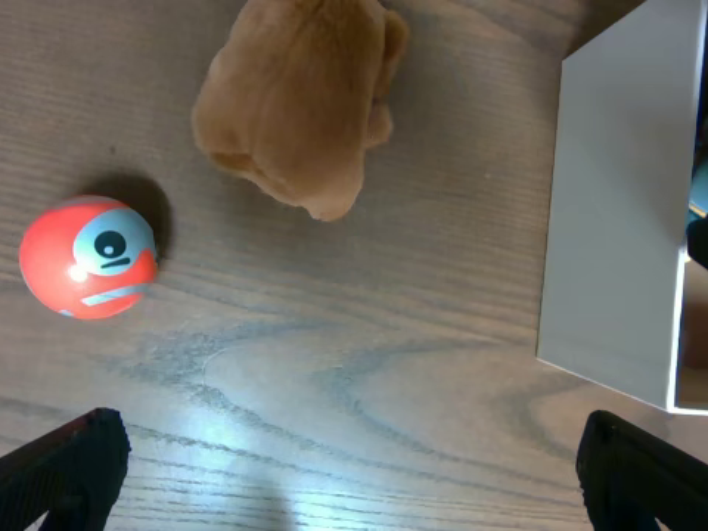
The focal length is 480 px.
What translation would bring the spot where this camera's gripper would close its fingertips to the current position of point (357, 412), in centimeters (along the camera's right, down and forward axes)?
(0.4, 5.3, 18.7)

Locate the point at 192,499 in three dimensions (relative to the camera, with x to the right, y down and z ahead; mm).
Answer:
(-92, 133, 269)

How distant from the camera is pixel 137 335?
0.860ft

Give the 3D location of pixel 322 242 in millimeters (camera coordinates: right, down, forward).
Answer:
(-19, -13, 276)

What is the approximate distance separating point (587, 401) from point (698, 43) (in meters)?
0.211

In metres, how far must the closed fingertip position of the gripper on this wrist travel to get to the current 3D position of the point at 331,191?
0.150

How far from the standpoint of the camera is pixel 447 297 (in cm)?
28.9

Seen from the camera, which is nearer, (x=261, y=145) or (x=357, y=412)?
(x=261, y=145)

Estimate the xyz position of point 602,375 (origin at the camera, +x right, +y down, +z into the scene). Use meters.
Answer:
(0.119, 0.053, 0.229)

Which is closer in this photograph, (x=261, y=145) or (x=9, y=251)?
(x=261, y=145)

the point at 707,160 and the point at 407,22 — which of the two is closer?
the point at 707,160

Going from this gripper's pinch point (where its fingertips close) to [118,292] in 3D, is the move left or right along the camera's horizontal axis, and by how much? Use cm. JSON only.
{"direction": "left", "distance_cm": 10.7}

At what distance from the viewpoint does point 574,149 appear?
0.884ft

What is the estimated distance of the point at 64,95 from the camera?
10.00 inches

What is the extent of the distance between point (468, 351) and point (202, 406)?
0.159m

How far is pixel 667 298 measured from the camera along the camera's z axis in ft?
0.624

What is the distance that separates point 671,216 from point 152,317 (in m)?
0.254

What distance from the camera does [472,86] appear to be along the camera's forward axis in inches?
11.33

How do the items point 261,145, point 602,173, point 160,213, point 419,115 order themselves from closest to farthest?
point 261,145
point 602,173
point 160,213
point 419,115

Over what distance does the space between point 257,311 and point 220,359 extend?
34 mm

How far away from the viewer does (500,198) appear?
292mm

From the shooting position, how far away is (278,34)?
0.196m

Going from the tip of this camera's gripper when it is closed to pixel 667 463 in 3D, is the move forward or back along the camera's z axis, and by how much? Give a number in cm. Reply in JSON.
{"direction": "back", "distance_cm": 2.6}

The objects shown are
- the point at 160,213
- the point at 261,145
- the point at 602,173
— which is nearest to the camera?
the point at 261,145

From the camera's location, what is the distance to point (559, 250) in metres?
0.279

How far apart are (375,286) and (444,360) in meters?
0.062

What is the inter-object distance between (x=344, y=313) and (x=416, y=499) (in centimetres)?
12.2
